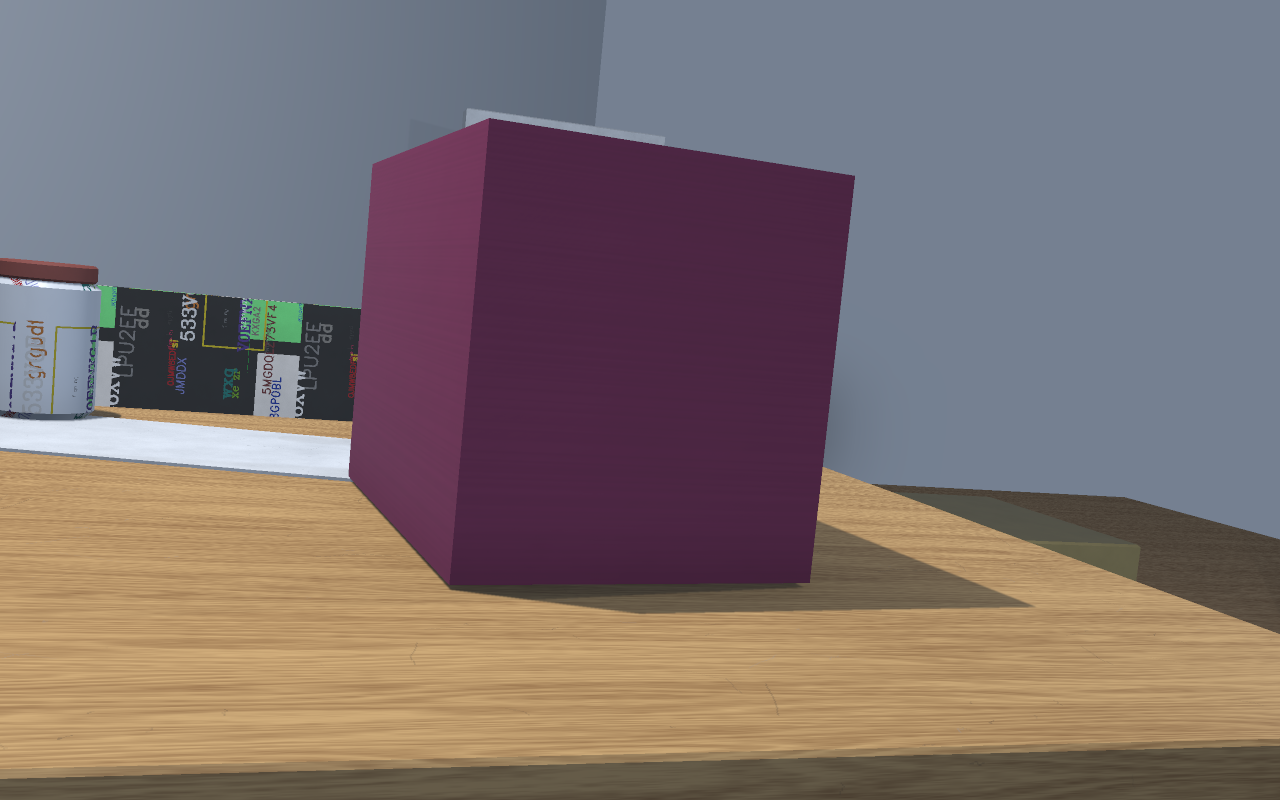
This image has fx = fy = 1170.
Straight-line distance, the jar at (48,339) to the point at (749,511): 63.7 centimeters.
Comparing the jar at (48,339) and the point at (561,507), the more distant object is the jar at (48,339).
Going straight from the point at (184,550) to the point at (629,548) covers 22.2 centimeters.
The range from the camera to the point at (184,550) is 58.3 centimeters.
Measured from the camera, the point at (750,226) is 59.8 centimeters away.
